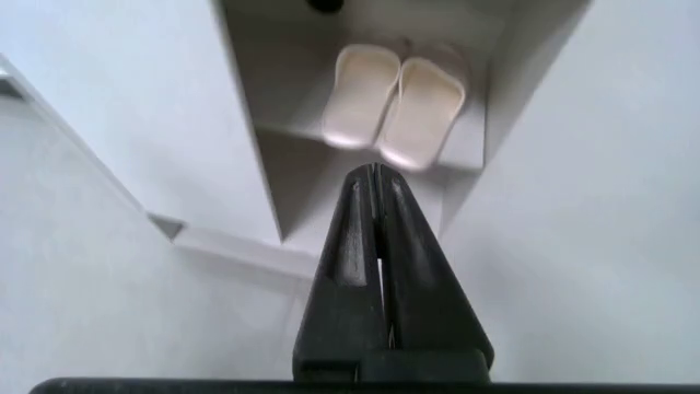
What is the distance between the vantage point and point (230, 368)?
1.725 ft

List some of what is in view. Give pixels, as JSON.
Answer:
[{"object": "white slippers", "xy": [396, 96]}]
